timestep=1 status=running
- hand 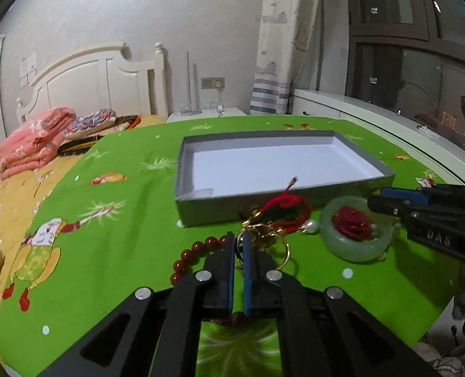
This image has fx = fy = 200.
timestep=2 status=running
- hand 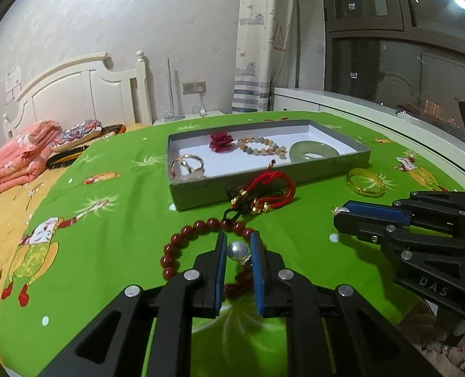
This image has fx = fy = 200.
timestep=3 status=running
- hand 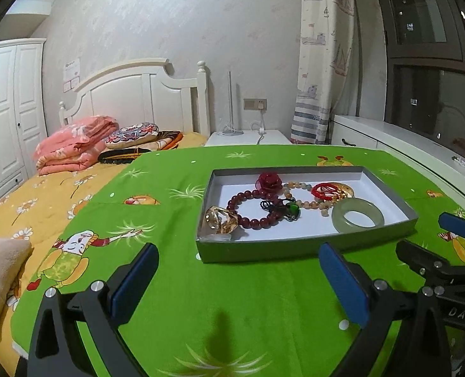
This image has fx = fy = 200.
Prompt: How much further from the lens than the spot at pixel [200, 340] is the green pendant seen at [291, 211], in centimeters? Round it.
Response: 13

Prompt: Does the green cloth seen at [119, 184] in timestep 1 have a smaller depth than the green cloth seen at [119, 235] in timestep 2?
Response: no

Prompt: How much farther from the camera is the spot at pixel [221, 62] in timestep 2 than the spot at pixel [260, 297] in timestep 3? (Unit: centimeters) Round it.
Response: 112

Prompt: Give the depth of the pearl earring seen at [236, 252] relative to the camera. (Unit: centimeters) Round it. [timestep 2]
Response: 12

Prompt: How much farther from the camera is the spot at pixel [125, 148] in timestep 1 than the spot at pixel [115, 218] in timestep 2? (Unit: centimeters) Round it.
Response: 18

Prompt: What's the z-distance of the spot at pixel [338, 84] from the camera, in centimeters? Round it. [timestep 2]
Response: 100

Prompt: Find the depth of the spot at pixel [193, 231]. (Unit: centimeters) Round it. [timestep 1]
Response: 18

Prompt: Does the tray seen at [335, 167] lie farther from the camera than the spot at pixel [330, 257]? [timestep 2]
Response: yes

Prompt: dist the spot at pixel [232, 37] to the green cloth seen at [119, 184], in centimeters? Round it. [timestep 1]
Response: 143

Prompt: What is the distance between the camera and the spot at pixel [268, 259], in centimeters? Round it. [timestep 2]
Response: 9

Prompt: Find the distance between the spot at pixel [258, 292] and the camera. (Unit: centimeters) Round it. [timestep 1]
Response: 7

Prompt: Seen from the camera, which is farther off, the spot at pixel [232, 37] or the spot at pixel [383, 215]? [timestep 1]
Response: spot at pixel [232, 37]

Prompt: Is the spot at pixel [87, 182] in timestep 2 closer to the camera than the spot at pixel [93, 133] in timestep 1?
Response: yes

